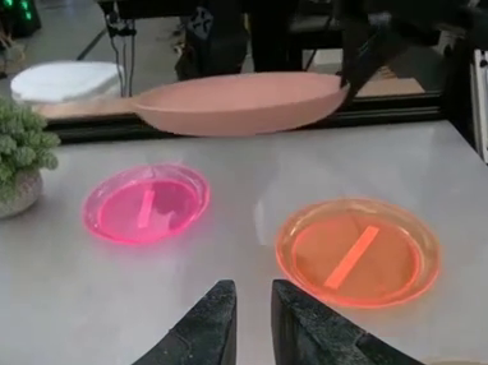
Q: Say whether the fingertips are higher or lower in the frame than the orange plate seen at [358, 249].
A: lower
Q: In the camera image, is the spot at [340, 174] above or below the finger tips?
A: above
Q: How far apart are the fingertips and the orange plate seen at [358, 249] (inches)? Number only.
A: 13.6
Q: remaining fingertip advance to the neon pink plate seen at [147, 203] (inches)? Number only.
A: 16.3
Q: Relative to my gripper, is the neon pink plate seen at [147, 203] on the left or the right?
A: left
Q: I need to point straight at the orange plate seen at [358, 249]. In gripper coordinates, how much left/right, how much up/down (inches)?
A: 5.3 to the right and 4.1 down
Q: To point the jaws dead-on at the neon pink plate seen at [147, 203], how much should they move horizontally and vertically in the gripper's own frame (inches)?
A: 4.0 to the left and 3.5 down
